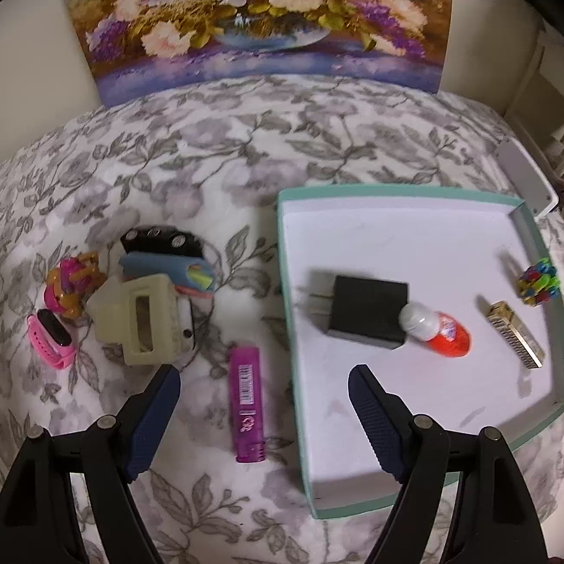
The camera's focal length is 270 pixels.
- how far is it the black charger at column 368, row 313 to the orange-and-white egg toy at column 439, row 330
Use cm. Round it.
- It comes to 5 cm.
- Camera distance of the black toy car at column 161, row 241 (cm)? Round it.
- Around 19 cm.
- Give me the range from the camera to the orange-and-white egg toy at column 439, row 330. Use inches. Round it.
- Roughly 5 in.
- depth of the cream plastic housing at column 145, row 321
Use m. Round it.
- The depth is 0.15 m.
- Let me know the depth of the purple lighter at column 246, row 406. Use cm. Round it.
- Roughly 17 cm.
